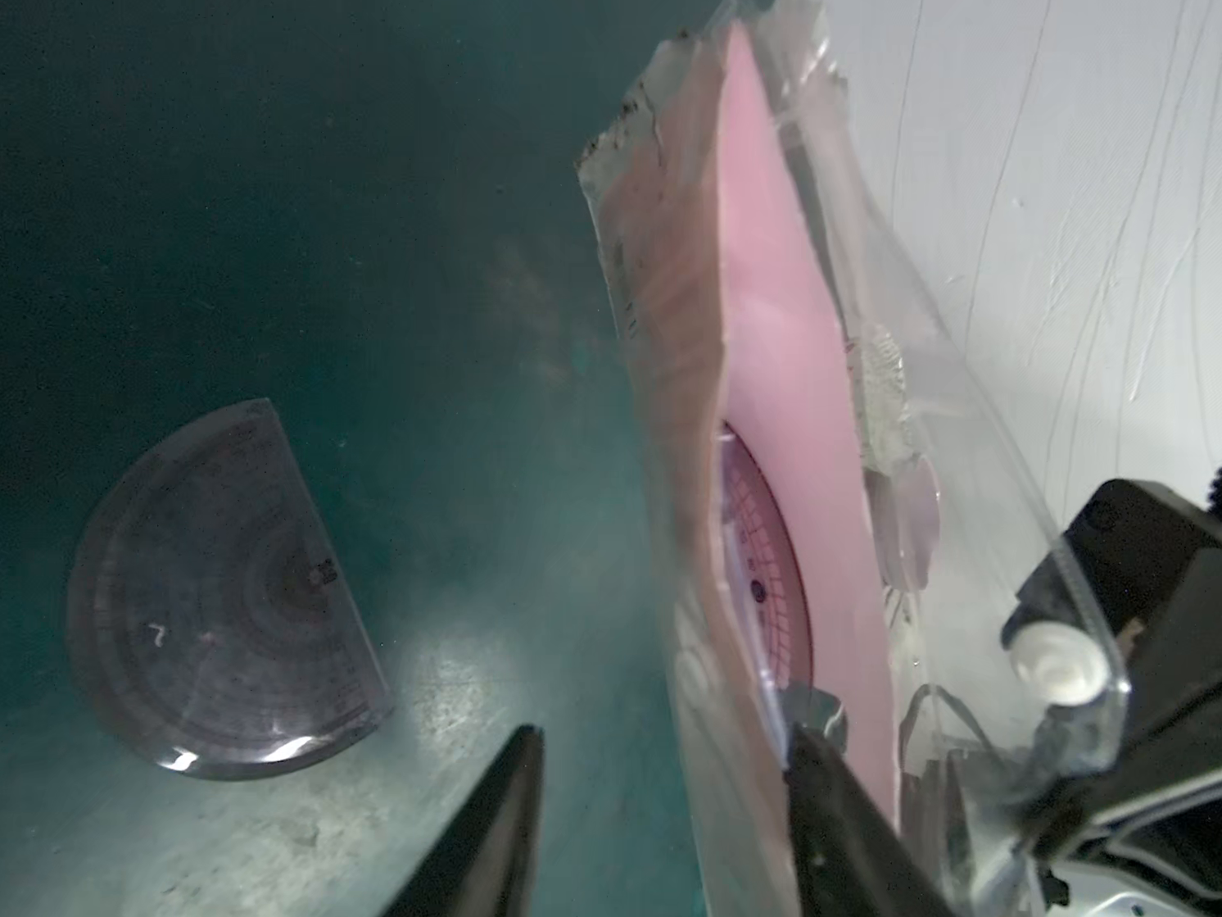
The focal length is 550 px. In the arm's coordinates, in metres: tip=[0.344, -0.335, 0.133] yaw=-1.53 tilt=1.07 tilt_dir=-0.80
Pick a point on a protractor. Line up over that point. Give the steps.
Protractor: pixel (224, 594)
Going straight down, the gripper lands at: (351, 670)
Gap right in the image ≈ -0.033 m
Gap up in the image ≈ 0.023 m
Image right, in the arm's axes = (cos(yaw), sin(yaw)) = (cos(-1.53), sin(-1.53)) = (0.041, -0.999)
Image up, in the arm's axes = (-sin(yaw), cos(yaw)) = (0.999, 0.041)
Move = gap right × image right + gap up × image up = -0.033 × (0.041, -0.999) + 0.023 × (0.999, 0.041) = (0.022, 0.034) m
Target = tip + move = (0.344, -0.335) + (0.022, 0.034) = (0.366, -0.301) m
Distance to move = √(0.022² + 0.034²) = 0.040 m
Lined up before moving (within 0.02 m)? 0.040 ≥ 0.02, so no
